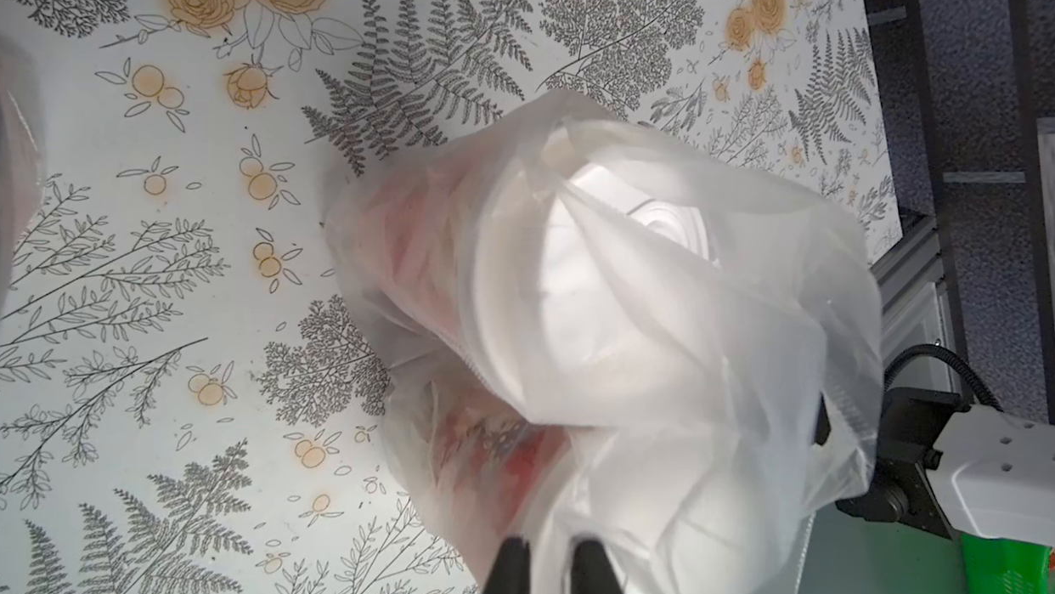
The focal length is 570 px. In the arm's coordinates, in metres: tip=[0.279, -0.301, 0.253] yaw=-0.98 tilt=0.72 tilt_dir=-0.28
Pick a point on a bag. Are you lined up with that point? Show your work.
Bag: pixel (611, 301)
Spot straight below the gripper: (285, 332)
Offset right in the image: about 0.048 m
Offset up in the image: about 0.032 m
Image right, in the arm's axes = (cos(yaw), sin(yaw)) = (cos(-0.98), sin(-0.98)) = (0.557, -0.830)
Image up, in the arm's axes = (-sin(yaw), cos(yaw)) = (0.830, 0.557)
Move = offset right * image right + offset up * image up = 0.048 * (0.557, -0.830) + 0.032 * (0.830, 0.557) = (0.053, -0.022) m
Goal = tip + move = (0.279, -0.301) + (0.053, -0.022) = (0.332, -0.323) m
Distance to move = sqrt(0.053^2 + (-0.022)^2) = 0.057 m
Lined up (within 0.02 m)? 0.057 >= 0.02, so no
